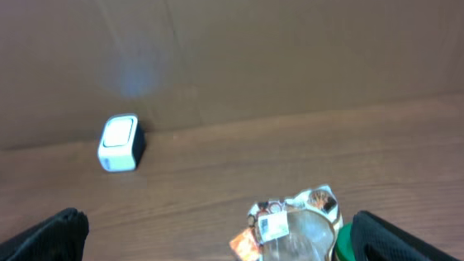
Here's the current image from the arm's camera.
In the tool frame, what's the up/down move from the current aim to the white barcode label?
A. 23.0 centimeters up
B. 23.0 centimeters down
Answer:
B.
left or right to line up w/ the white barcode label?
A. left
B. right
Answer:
B.
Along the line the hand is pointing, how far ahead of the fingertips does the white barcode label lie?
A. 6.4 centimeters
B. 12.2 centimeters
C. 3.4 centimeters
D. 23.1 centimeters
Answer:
D.
